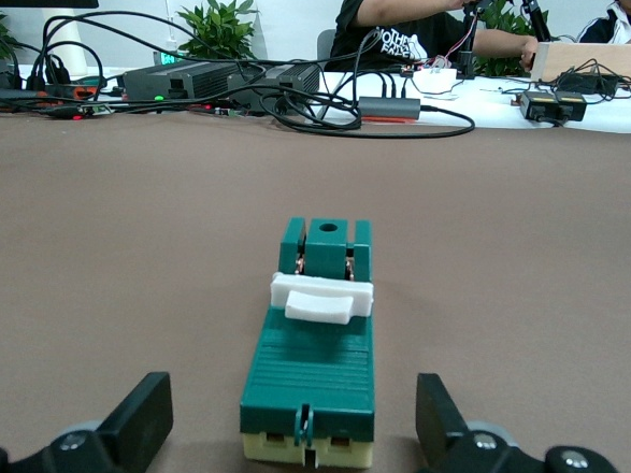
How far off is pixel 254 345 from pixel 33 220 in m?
0.227

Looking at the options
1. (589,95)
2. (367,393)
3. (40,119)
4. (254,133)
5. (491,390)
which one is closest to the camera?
(367,393)

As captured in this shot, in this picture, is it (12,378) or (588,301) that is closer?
(12,378)

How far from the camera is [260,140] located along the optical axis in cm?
51.5

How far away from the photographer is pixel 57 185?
0.380m

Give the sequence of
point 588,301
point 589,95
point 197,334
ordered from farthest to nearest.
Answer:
point 589,95
point 588,301
point 197,334

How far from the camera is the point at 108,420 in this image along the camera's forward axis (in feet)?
0.383

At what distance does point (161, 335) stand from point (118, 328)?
2.4 cm

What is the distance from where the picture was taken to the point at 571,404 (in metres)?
0.162

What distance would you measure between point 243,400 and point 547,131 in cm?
58.4

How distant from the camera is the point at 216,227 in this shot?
0.305 m

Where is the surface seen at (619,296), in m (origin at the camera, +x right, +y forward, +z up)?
(0.172, 0.227, -0.034)

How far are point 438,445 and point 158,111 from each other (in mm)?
641

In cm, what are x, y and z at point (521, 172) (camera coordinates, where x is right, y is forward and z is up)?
(20.8, 41.2, 6.4)

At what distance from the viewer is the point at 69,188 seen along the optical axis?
375 millimetres

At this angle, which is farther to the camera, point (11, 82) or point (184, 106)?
point (11, 82)

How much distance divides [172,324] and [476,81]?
108.9 centimetres

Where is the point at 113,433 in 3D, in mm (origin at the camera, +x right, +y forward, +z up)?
(-55, 114, -54)

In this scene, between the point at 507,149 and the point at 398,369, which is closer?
the point at 398,369

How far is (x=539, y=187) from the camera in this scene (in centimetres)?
37.6

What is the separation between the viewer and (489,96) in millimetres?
871

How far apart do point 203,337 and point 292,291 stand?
2.79 inches

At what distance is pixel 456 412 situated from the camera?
0.390 feet
